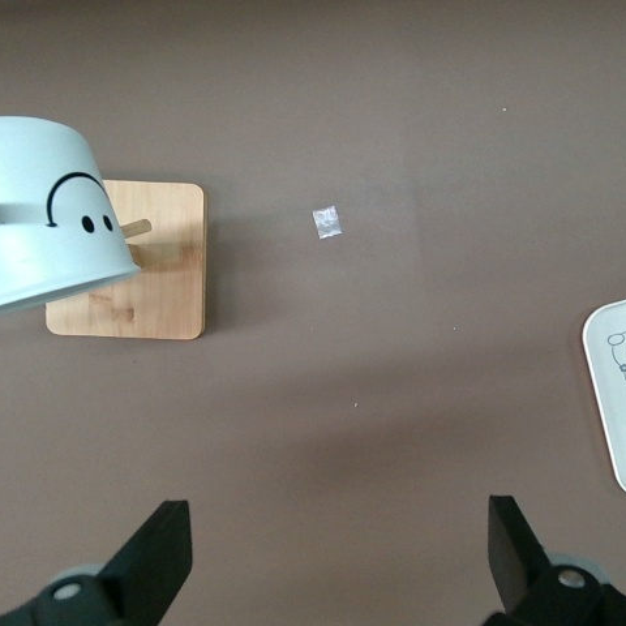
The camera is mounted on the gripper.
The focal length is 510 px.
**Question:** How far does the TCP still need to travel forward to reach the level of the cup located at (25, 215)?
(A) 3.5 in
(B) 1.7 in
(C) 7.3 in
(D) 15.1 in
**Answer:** A

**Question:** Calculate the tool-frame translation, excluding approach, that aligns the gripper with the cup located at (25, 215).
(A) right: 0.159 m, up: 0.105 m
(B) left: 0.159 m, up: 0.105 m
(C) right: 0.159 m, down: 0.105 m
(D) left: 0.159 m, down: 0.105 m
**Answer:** B

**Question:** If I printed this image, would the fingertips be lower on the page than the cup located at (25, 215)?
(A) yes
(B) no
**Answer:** A

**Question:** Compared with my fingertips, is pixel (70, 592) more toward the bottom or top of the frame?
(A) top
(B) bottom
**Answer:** B

